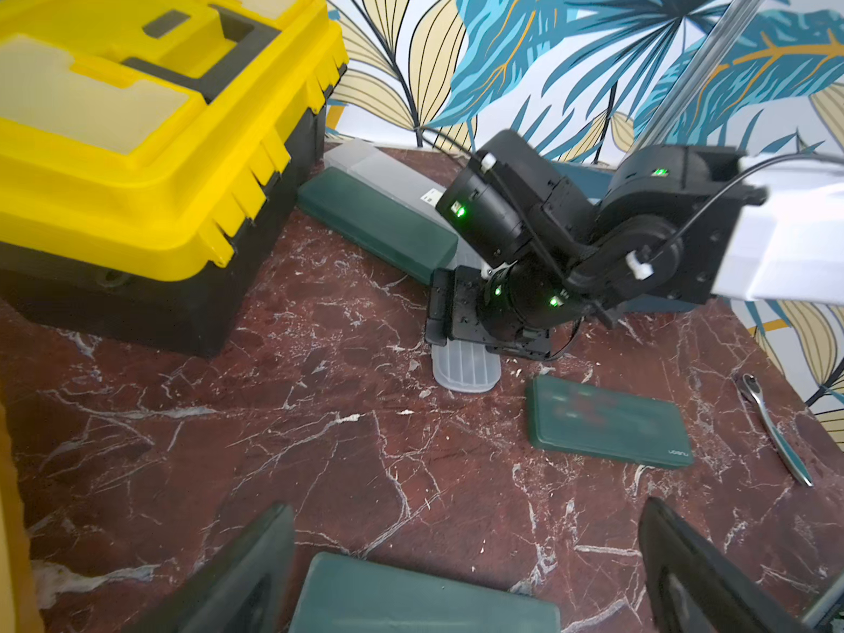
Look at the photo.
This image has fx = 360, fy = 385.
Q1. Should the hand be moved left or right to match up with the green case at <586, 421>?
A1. right

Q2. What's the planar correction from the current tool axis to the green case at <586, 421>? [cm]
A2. right by 13.3 cm / down by 19.6 cm

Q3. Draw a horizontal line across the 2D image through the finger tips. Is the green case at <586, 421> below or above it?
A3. above

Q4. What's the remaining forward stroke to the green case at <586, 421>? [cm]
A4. 24.0 cm

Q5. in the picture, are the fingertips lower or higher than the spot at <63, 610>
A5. higher

